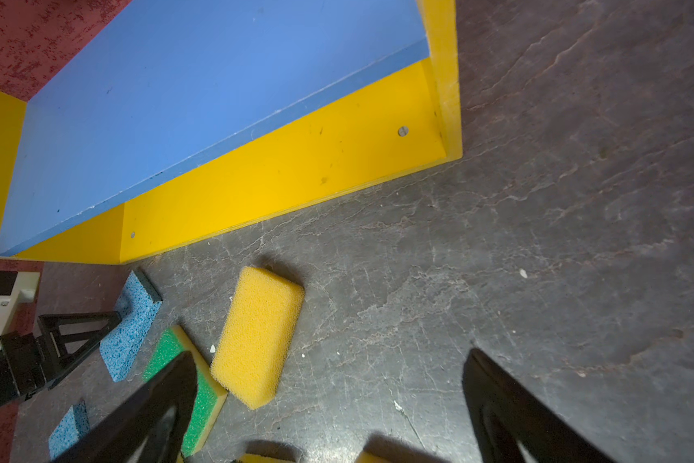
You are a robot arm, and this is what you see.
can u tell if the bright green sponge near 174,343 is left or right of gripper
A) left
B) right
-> A) left
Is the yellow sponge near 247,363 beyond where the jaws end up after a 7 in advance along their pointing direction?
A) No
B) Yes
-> A) No
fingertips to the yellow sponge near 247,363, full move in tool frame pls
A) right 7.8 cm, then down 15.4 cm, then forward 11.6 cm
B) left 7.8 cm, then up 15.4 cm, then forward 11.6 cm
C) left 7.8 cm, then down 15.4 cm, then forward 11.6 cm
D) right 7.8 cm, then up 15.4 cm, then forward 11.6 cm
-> C) left 7.8 cm, then down 15.4 cm, then forward 11.6 cm
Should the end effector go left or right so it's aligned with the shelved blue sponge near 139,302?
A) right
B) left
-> B) left
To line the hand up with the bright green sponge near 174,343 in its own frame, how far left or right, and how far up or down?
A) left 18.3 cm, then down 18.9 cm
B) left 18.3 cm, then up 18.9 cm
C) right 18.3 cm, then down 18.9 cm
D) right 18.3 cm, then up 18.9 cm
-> A) left 18.3 cm, then down 18.9 cm
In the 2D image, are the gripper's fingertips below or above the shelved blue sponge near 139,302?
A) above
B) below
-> B) below
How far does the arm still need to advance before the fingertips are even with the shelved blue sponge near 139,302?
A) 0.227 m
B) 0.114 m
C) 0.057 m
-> A) 0.227 m
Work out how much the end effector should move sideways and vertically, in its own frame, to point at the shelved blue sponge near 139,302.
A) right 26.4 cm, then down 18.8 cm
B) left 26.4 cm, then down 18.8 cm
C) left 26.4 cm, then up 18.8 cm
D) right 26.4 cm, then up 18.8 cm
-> B) left 26.4 cm, then down 18.8 cm
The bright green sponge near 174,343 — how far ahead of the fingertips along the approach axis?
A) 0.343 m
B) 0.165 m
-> B) 0.165 m
